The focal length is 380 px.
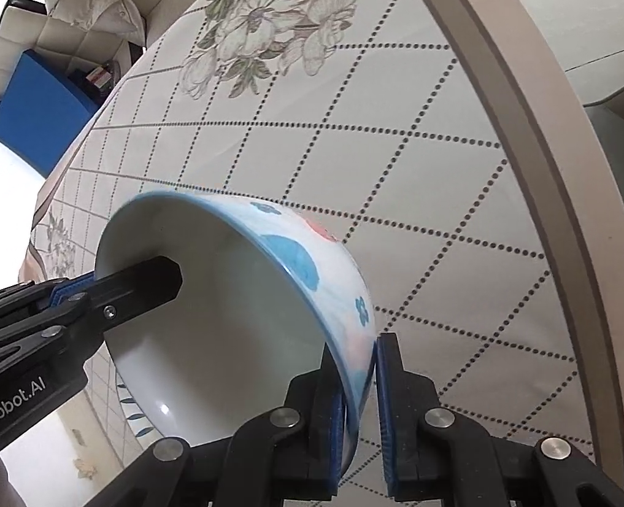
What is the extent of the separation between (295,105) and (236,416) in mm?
207

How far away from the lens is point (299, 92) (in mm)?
255

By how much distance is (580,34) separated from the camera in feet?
2.094

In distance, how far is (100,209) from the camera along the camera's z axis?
44.7 cm

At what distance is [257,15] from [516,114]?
0.218 m

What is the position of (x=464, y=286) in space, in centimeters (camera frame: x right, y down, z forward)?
(9.1, 2.0, 21.5)

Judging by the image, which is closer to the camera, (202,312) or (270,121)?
(202,312)

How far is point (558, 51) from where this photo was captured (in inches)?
26.87

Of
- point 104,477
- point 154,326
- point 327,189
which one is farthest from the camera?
point 104,477

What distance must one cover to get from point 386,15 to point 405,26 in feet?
0.057

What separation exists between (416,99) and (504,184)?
2.91 inches

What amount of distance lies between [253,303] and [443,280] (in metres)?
0.121

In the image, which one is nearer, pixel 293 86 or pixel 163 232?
pixel 163 232

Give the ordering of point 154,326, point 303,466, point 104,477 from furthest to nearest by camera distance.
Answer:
point 104,477 → point 154,326 → point 303,466

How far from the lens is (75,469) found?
809mm

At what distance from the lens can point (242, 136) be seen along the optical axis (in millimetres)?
291

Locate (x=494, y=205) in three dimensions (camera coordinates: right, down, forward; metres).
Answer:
(0.104, -0.028, 0.197)

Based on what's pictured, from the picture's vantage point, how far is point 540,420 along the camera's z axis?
197 millimetres

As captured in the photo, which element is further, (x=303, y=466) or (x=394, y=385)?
(x=394, y=385)

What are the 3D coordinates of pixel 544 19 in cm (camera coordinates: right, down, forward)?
(56.1, -59.2, 68.0)

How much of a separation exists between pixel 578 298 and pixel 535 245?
0.041m

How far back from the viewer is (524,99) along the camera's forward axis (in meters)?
0.176

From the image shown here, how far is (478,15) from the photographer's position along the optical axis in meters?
0.179
